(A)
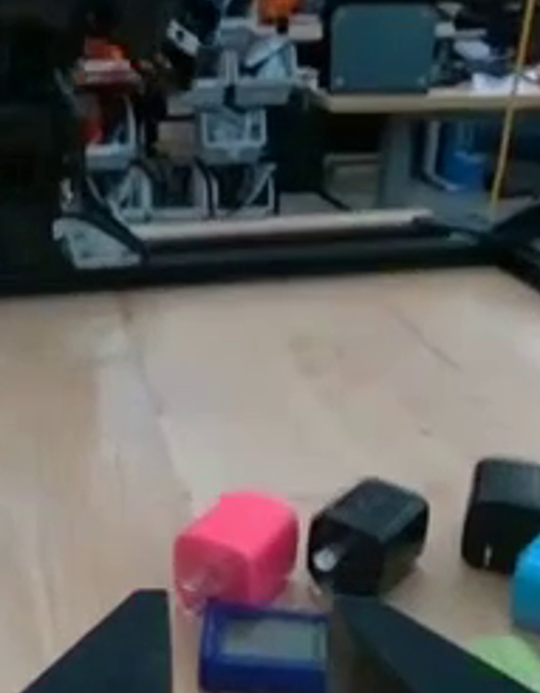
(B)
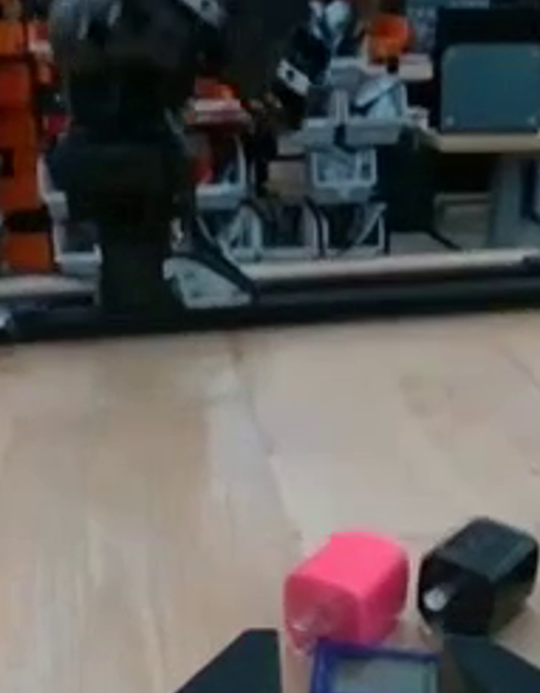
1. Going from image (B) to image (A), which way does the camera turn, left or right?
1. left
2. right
2
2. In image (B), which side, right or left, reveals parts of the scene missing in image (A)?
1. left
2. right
1
